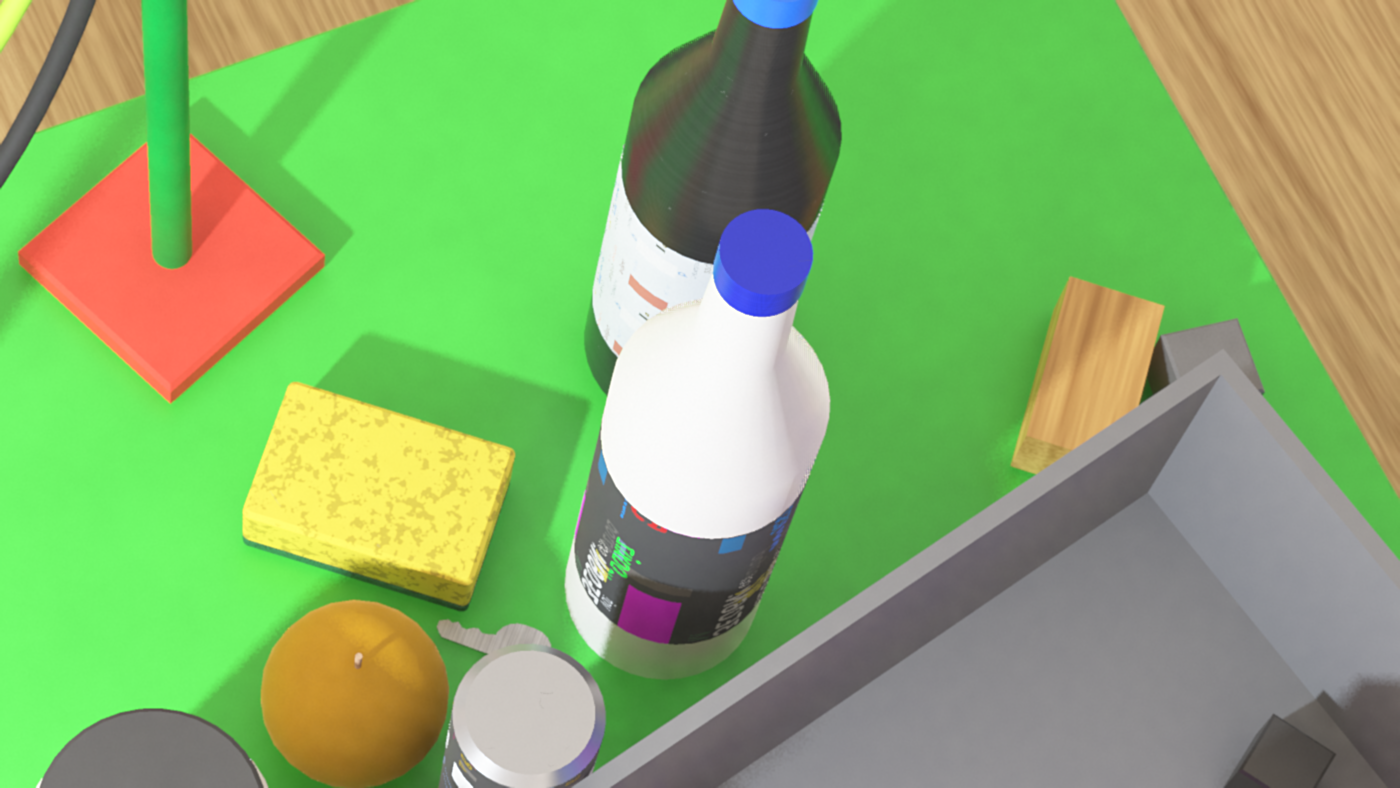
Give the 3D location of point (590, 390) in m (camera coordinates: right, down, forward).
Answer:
(-0.044, -0.001, 1.440)

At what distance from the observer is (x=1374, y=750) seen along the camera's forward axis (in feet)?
4.590

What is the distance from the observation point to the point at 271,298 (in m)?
1.424

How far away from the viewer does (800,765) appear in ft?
4.532

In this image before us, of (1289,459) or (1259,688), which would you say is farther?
(1259,688)

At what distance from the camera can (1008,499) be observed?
1308 mm

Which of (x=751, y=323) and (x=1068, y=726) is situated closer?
(x=751, y=323)

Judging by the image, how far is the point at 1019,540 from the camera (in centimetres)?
135.4

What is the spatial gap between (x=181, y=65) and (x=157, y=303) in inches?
6.45

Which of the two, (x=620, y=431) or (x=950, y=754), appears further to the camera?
(x=950, y=754)

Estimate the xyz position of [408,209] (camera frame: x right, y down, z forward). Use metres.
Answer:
(-0.118, -0.075, 1.463)

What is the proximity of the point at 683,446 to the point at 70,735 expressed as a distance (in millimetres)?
295

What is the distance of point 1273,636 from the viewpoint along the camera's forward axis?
4.658 feet

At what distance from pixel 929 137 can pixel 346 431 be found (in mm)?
288

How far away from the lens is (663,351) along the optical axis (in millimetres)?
1209

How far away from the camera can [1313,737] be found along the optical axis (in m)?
1.411

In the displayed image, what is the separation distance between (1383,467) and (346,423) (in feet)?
3.644
